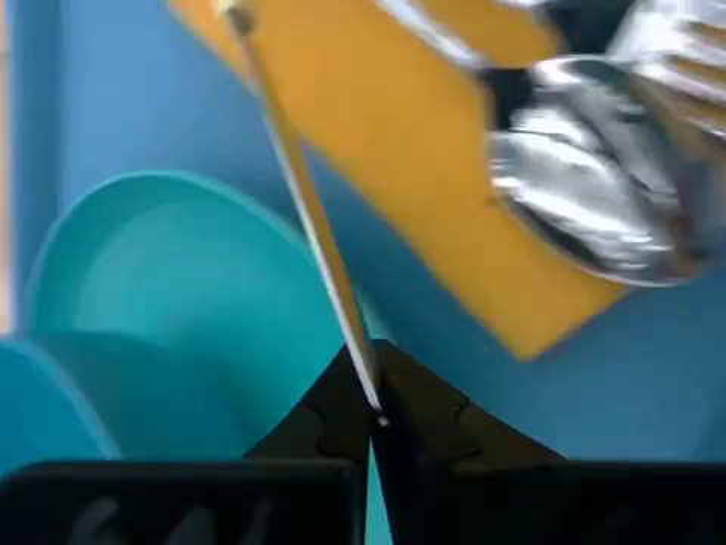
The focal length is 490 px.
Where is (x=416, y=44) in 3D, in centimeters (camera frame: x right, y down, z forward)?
(1.5, -6.5, 14.2)

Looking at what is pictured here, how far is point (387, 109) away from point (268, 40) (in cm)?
5.2

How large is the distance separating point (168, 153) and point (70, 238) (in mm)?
61

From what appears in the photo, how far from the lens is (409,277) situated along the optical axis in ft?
0.542

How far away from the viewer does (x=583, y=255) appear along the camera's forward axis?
124mm

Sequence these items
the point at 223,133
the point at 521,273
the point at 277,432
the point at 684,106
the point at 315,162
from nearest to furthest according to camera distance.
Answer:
1. the point at 277,432
2. the point at 684,106
3. the point at 521,273
4. the point at 315,162
5. the point at 223,133

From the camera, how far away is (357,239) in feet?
0.564

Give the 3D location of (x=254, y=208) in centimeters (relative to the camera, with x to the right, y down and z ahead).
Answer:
(-3.3, -2.0, 14.7)

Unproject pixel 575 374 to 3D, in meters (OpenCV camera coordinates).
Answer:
(0.060, 0.029, 0.144)

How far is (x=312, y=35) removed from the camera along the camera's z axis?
6.21 inches

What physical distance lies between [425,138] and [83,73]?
201 millimetres

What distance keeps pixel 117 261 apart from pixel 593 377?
0.676 feet

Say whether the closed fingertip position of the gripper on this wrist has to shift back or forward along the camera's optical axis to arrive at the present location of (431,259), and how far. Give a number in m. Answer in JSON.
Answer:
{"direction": "forward", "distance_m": 0.043}

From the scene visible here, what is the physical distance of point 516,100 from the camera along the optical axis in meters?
0.126

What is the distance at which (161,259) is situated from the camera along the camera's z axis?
0.216 meters

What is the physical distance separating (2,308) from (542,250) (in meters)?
0.385

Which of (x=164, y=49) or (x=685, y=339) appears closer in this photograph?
(x=685, y=339)

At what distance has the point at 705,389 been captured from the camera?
0.423ft

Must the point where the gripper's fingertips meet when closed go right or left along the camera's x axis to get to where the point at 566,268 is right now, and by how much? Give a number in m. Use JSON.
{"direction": "right", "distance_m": 0.053}

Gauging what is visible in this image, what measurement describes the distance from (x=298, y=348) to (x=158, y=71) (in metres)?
0.141

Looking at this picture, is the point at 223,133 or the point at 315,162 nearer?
the point at 315,162

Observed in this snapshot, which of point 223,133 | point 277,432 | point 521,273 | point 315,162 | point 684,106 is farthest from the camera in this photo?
point 223,133

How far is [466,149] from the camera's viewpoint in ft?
0.460

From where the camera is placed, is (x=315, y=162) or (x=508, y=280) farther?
(x=315, y=162)

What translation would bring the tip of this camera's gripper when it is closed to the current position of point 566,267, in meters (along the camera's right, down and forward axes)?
(0.053, -0.021, 0.024)

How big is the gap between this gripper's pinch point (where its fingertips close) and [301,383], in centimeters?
8.2

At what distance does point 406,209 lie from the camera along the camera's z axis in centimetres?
15.3
